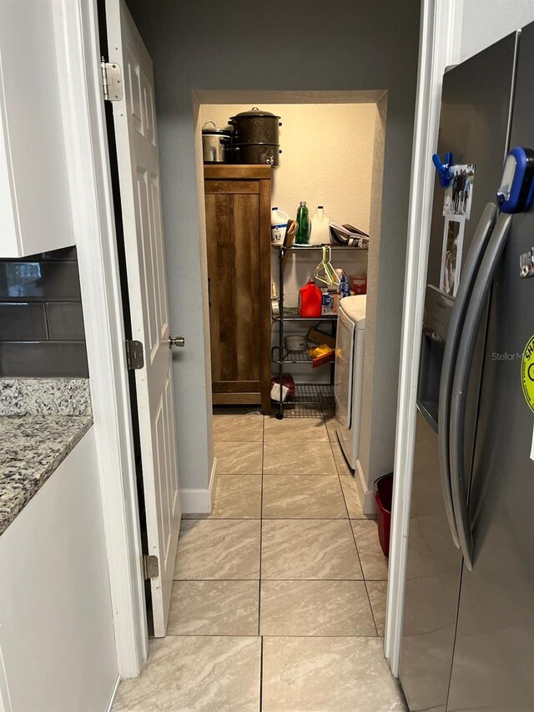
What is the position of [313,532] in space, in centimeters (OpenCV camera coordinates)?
(21, 82, 243)

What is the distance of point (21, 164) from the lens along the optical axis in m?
1.02

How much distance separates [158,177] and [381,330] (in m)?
1.15

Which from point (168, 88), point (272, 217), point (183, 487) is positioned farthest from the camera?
point (272, 217)

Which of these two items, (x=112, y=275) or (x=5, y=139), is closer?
(x=5, y=139)

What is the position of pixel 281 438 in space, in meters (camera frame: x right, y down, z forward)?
(0.09, 0.54, 3.40)

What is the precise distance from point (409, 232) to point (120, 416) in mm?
939

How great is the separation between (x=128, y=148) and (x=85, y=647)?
4.31 feet

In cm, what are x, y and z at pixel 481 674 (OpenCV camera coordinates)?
(42, 63, 103)

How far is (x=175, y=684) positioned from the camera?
65.5 inches

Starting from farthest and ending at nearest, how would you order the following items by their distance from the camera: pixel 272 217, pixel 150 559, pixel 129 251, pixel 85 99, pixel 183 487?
pixel 272 217, pixel 183 487, pixel 150 559, pixel 129 251, pixel 85 99

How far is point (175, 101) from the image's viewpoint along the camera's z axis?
212 centimetres

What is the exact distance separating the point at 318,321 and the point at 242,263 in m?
0.82

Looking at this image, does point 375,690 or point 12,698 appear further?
point 375,690

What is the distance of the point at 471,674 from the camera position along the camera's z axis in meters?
1.08

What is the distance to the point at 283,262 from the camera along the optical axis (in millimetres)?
3615

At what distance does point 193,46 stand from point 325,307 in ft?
6.67

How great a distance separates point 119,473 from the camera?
4.86ft

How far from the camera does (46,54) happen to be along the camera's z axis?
114 centimetres

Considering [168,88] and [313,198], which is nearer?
[168,88]

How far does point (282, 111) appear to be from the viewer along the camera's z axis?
3.71 meters

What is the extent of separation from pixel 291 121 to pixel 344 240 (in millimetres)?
935

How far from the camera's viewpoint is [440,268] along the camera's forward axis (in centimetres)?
121
